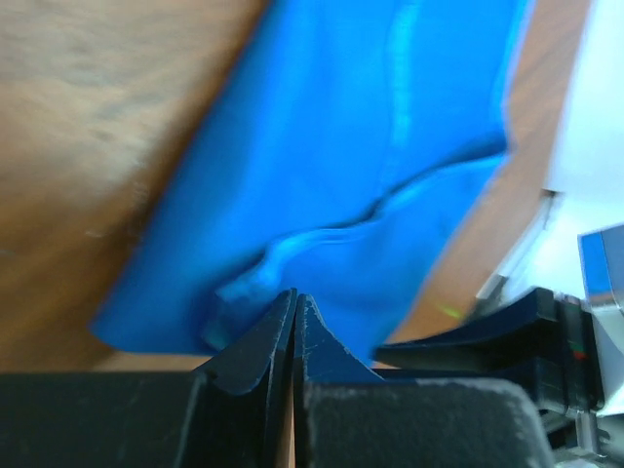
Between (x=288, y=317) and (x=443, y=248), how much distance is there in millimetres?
211

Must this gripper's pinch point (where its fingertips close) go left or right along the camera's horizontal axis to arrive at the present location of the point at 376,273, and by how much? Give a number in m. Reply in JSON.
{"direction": "right", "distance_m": 0.046}

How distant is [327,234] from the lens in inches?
7.52

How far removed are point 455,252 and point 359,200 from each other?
0.636 ft

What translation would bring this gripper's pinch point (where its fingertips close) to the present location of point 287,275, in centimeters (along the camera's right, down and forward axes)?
(-0.7, -0.6, 3.2)

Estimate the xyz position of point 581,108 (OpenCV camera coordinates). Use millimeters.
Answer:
(364, -177, 519)

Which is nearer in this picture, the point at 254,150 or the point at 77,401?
the point at 77,401

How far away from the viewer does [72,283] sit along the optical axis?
11.4 centimetres

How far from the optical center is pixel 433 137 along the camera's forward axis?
24.4 centimetres

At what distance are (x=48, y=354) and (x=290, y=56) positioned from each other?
0.126 metres

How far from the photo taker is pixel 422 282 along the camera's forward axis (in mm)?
300

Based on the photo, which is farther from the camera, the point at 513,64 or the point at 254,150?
the point at 513,64

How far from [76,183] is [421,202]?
203 millimetres

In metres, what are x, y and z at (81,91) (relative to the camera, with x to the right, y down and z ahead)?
(-0.062, -0.038, 0.098)

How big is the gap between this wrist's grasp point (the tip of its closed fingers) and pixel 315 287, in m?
0.054

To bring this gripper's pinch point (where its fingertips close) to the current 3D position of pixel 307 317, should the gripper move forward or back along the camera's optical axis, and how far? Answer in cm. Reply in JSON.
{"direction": "back", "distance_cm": 3.4}

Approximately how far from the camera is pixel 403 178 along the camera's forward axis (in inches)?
9.18

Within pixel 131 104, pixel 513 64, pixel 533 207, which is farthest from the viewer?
pixel 533 207

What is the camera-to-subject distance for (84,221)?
110 millimetres

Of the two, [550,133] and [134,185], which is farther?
[550,133]

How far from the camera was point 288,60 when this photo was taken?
5.25 inches

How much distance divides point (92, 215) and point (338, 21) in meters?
0.116

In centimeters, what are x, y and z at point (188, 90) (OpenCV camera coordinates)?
(-4.1, -4.6, 11.9)

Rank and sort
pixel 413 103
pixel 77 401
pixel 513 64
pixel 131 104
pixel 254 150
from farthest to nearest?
pixel 513 64 → pixel 413 103 → pixel 254 150 → pixel 131 104 → pixel 77 401

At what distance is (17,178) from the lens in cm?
9.5

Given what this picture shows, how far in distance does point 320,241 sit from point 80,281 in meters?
0.106

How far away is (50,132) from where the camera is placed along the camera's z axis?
9.7 cm
